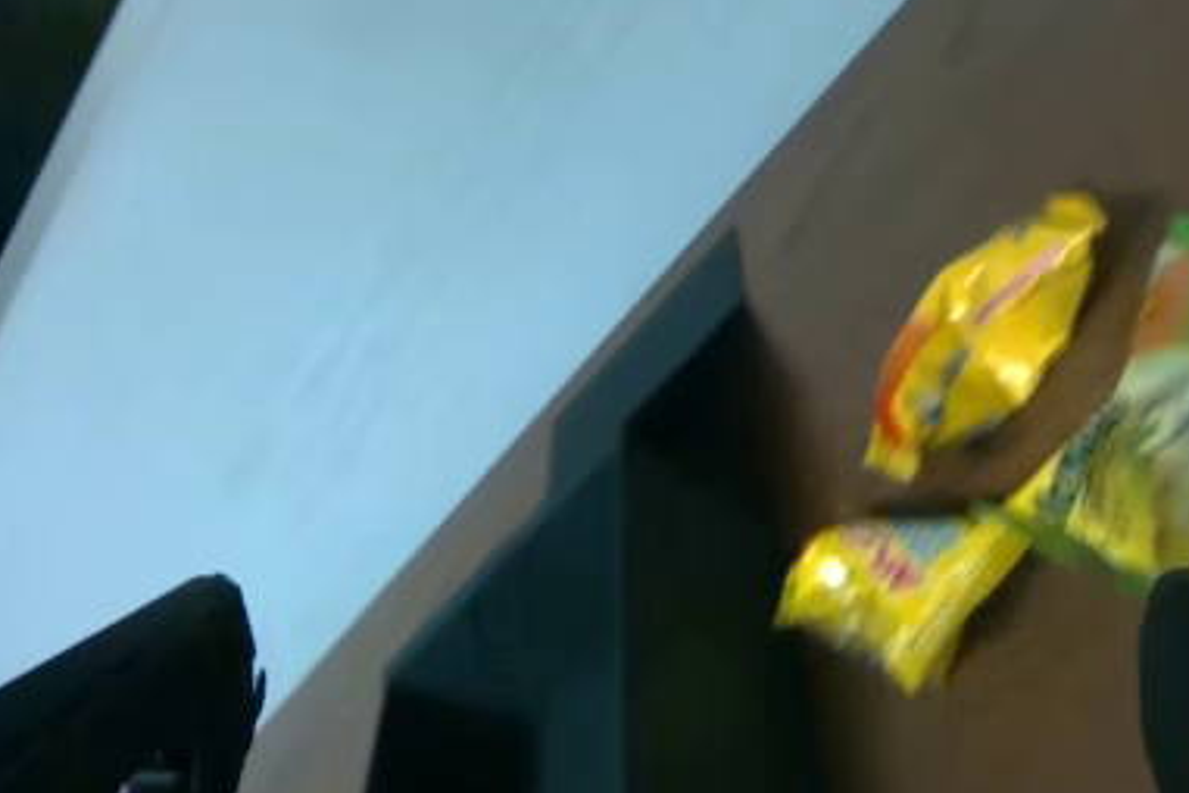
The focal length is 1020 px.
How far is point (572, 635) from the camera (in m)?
0.47
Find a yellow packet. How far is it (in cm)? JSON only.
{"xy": [984, 335], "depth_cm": 33.9}
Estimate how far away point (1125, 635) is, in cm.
27.0
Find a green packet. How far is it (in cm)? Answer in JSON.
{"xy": [1115, 507], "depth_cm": 25.7}
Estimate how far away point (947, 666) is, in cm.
31.3
